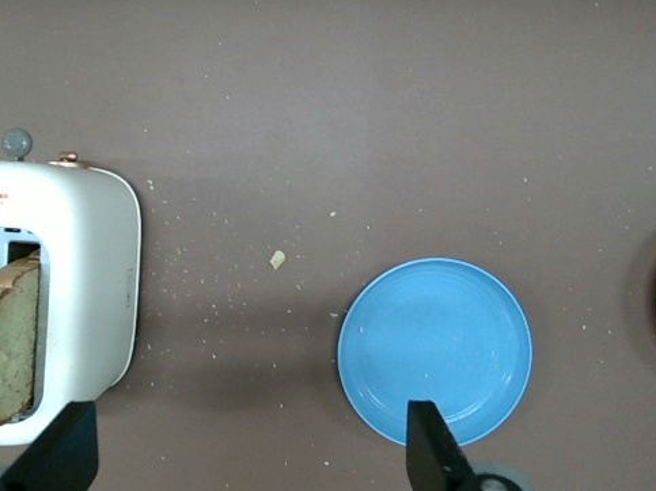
> How far left/right must the TCP travel to sit in line with the blue plate seen at (438, 332)?
Right: 6.6 inches.
> Give the lateral move that would center the gripper on the toaster seen at (69, 210).
Left: 6.1 inches.
> The toaster seen at (69, 210) - up or down from the gripper's centerline in the wrist image?
Up.
